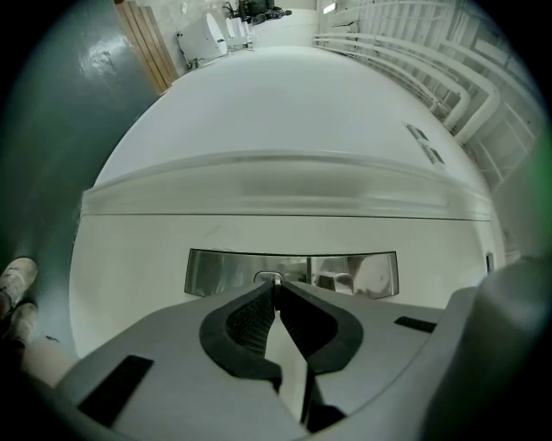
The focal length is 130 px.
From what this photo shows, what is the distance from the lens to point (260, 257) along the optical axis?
6.65 inches

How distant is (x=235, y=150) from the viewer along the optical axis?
21.8 cm

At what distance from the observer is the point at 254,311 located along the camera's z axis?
7.3 cm

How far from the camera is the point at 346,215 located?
19.2 cm

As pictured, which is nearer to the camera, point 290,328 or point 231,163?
point 290,328

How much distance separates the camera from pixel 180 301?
0.505ft

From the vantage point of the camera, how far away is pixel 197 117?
0.804 ft

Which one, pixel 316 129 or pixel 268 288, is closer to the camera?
pixel 268 288

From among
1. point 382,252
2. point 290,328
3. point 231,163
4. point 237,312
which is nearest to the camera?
point 237,312

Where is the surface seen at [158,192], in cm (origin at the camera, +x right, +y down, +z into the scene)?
(-23.9, -5.1, 21.2)

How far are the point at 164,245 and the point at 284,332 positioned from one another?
0.772ft

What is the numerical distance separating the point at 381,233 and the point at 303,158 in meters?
0.180

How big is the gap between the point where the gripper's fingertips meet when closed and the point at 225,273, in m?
0.096

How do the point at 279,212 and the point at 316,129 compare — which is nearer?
the point at 279,212

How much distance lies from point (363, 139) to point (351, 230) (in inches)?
7.83

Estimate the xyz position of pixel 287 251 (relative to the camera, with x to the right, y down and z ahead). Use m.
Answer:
(0.017, 0.047, 0.174)

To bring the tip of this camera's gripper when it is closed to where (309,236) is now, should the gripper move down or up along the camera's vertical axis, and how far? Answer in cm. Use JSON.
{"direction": "up", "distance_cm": 2.6}

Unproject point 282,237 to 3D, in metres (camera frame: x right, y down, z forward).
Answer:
(0.011, 0.028, 0.183)

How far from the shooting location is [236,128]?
0.237m

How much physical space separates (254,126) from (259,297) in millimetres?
289

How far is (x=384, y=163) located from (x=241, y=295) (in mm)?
305

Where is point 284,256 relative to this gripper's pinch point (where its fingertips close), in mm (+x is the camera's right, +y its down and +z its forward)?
(4, -1, 59)

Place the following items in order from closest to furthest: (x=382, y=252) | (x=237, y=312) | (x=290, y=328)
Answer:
(x=237, y=312) → (x=290, y=328) → (x=382, y=252)

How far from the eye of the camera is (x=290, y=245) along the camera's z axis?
0.178 m

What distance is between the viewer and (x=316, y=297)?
0.072 meters

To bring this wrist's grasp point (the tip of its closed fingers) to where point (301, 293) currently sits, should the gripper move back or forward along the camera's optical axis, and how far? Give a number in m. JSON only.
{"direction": "back", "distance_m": 0.031}

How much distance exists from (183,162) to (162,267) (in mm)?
203
